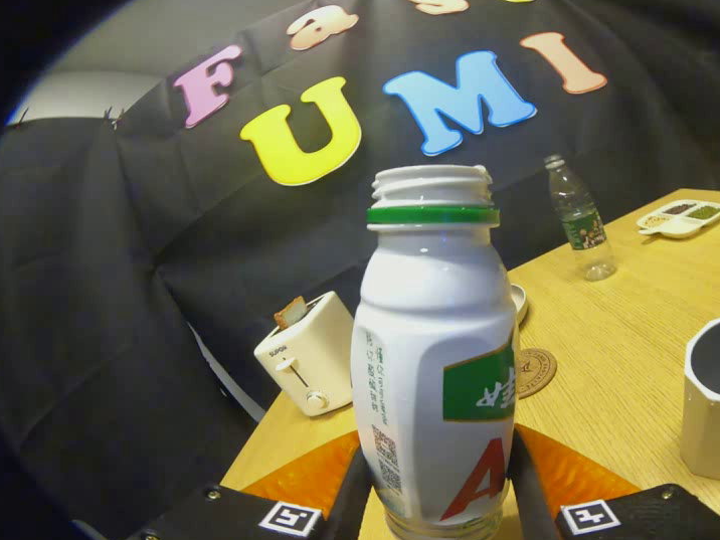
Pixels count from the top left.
> Where along the depth axis is the small divided snack tray at (682,218), counting from the camera?
39.4 cm
> Where along the depth axis is the white juice bottle at (433,358), counting from the camera?
7.8 cm
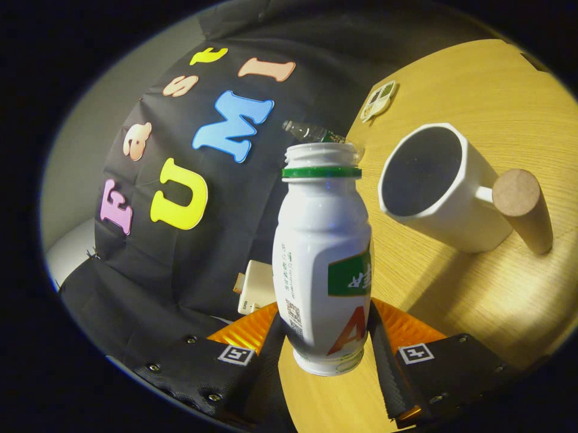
> Where along the depth axis is the white juice bottle at (325,258), counting from the camera?
8.1 cm
> Where along the depth axis is the spot at pixel (177,242), counting from the camera?
79.6 cm
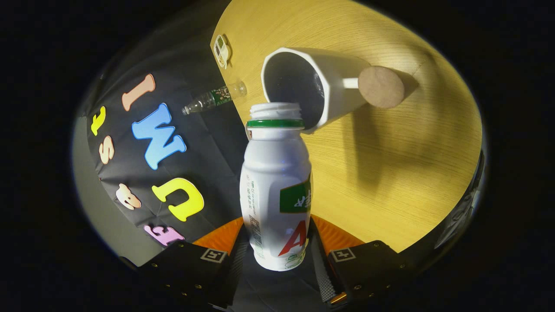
> Where along the depth axis is the wooden table at (390,173), counting from the camera?
15.8 cm
> Where along the depth axis is the spot at pixel (219,158), counting from the camera?
74.6 cm
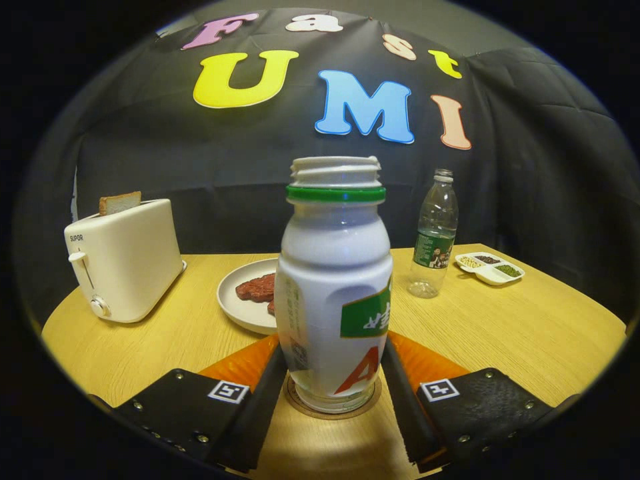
> Where along the depth axis is the spot at pixel (263,167), counting from the camera?
53.4 cm
> Where along the depth axis is the pale round plate at (239,311), counting from the camera?
26.5 cm
